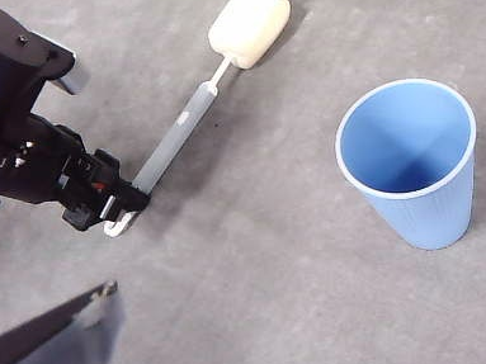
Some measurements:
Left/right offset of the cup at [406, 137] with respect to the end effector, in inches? 2.2 in right
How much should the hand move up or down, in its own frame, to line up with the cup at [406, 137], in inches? 1.5 in down
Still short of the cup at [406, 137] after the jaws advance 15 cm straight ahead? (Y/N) Y
